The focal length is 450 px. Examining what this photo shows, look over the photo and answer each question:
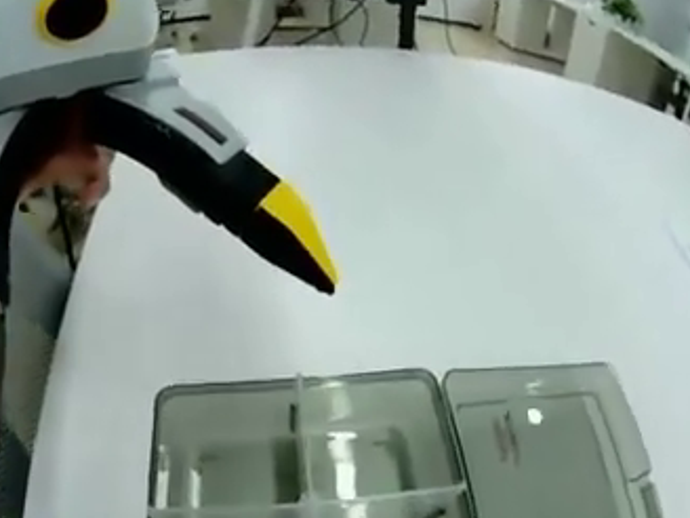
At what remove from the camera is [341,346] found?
9.50 inches

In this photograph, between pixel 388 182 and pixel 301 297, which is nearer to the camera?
pixel 301 297

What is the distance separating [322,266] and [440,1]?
4901 mm

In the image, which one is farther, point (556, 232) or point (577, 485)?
point (556, 232)

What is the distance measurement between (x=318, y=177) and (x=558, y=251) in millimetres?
203

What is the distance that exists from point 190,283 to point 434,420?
0.558 feet

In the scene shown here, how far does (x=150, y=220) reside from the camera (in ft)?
1.020

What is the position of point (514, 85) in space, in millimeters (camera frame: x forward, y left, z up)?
(645, -281, 285)

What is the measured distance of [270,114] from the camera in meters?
0.454

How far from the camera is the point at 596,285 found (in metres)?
0.312

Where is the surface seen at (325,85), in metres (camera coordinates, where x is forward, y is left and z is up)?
(0.531, 0.015, 0.218)

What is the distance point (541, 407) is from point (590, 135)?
50.7 cm

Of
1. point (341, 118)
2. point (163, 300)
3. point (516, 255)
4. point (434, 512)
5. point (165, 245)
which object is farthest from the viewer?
point (341, 118)

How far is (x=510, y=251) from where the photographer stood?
323 millimetres

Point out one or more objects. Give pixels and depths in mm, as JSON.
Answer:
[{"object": "lid", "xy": [554, 485], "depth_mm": 166}]

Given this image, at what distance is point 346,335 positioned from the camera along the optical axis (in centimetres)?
24.7

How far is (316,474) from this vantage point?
0.603 ft

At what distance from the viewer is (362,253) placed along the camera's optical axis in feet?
0.982
